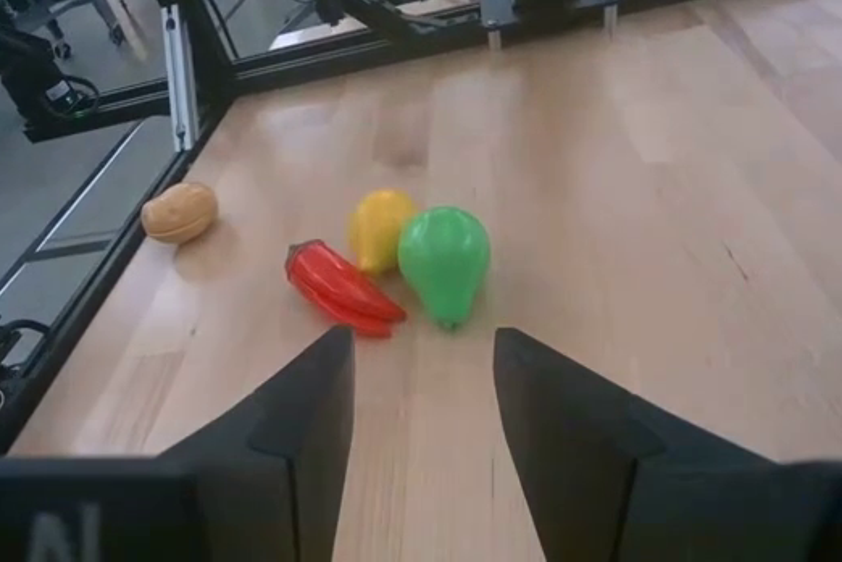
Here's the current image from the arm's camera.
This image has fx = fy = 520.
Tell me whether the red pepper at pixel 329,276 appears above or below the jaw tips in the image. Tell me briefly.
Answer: In the image, the red pepper at pixel 329,276 is above the jaw tips.
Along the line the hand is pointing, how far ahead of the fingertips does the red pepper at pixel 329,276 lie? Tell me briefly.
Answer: 180 mm more.
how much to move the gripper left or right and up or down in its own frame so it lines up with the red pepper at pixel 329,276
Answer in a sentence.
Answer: It's 40 mm left and 52 mm down.
